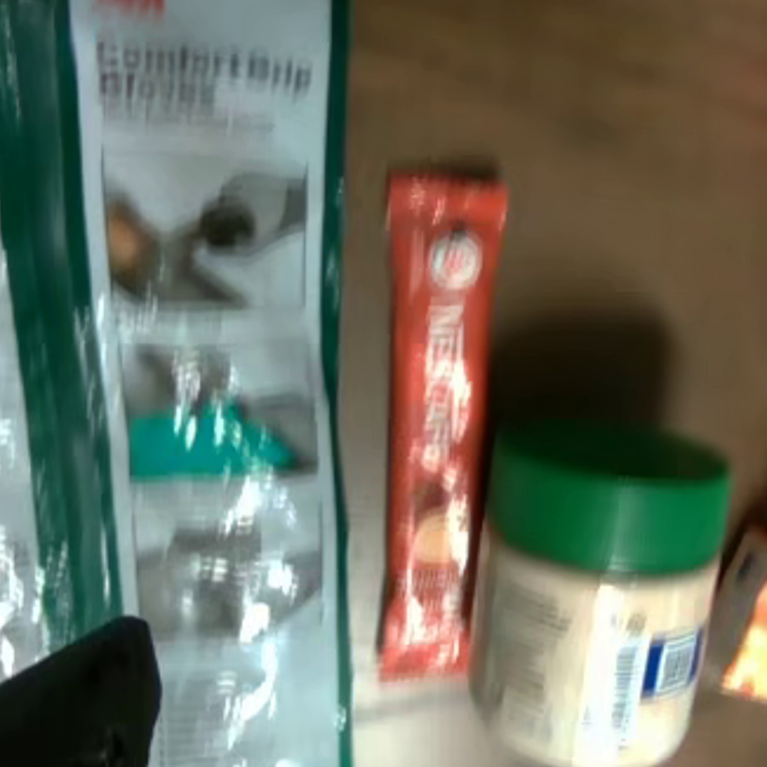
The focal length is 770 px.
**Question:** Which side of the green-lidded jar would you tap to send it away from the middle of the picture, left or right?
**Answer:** left

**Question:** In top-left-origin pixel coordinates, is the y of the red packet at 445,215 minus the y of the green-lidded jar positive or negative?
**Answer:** negative

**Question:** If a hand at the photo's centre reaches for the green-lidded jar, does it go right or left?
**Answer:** right

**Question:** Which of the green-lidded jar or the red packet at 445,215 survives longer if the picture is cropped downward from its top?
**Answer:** the green-lidded jar

